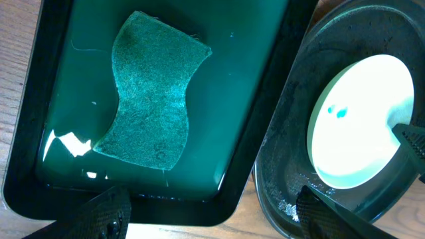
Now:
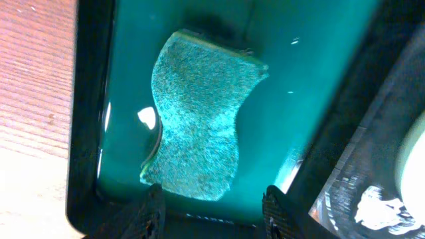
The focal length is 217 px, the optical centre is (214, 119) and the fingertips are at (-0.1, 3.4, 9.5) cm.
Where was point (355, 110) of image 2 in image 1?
[275, 86]
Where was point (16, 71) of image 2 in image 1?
out of view
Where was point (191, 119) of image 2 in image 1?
[149, 87]
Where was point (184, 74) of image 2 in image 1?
[144, 45]
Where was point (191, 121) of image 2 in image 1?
[149, 89]
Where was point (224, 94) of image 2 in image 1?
[178, 66]
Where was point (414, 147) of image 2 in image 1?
[316, 120]
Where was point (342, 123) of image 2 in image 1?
[267, 97]
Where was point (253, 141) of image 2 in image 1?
[200, 117]
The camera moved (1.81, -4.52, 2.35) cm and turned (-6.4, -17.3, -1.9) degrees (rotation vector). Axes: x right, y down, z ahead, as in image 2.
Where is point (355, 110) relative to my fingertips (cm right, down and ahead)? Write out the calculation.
In image 1: (275, 86)
Lens distortion: small
Corrected for the turn = (275, 86) rotated by (6.4, 17.3, 1.9) degrees = (360, 57)
Shift in y = 57 - 110 = -53 px
Pixels from centre = 57 - 119 = -62 px
Depth = (focal length * move down - pixels from centre * move ahead) / shift = (217 * (-4.52) - (-62) * 2.35) / (-53) = (-980.84 - (-145.7)) / (-53) = -835.14 / (-53) = 15.8 cm
Right of the camera = (x - centre x) * depth / focal length = (355 - 214) * 15.8 / 217 = 10.3 cm
Down from the camera = (y - centre y) * depth / focal length = (110 - 119) * 15.8 / 217 = -0.7 cm
From the fingertips = (right, down, depth) - fingertips = (10.3, -0.7, 15.8) - (-0.1, 3.4, 9.5) = (10.4, -4.1, 6.3) cm
If I closed now, would that point be between the fingertips? no
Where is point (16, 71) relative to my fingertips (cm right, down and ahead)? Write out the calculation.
In image 1: out of view, so can't triangulate
Estimated depth: about 15.8 cm
Right of the camera: about -14.6 cm
Down from the camera: about -3.6 cm
From the fingertips = (right, down, depth) - fingertips = (-14.6, -3.6, 15.8) - (-0.1, 3.4, 9.5) = (-14.5, -7.0, 6.3) cm
If I closed now, would that point be between the fingertips? no
